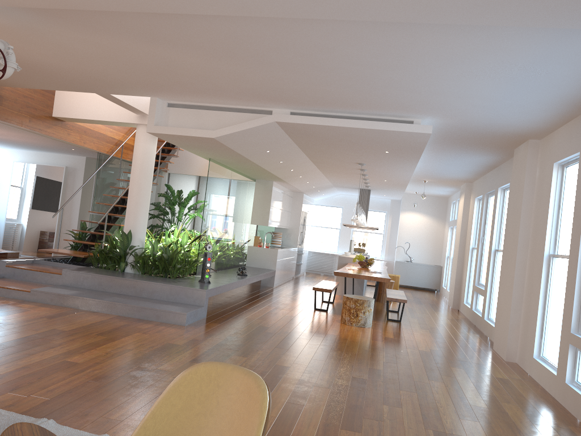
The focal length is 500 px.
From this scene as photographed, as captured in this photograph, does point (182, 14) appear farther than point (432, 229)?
No

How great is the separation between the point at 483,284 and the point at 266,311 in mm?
3923

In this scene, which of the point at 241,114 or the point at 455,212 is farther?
the point at 455,212

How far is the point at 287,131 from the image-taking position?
651 cm

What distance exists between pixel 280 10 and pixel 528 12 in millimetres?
1433

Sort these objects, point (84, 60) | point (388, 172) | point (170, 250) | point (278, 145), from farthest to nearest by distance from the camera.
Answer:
point (388, 172), point (170, 250), point (278, 145), point (84, 60)

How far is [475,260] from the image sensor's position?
32.3 feet

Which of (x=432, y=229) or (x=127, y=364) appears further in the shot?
(x=432, y=229)

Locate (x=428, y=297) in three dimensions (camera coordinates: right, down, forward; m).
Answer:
(3.43, 1.96, 12.49)

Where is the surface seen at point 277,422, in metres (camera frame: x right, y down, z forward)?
(-0.08, 1.36, 3.35)

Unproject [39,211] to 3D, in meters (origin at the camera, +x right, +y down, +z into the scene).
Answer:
(-5.59, -0.15, 11.20)

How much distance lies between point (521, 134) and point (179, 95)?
406cm

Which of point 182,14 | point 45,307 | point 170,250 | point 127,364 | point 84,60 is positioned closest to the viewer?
point 182,14

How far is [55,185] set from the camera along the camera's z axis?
11.2 m

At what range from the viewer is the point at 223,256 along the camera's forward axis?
30.7 feet

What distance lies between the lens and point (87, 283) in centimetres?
684

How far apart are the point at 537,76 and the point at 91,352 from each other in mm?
4391

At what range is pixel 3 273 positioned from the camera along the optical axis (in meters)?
7.08

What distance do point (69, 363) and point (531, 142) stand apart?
18.2 ft

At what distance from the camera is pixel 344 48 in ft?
12.7

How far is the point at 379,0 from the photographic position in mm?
2842

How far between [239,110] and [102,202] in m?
4.59

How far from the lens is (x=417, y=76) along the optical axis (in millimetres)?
4316
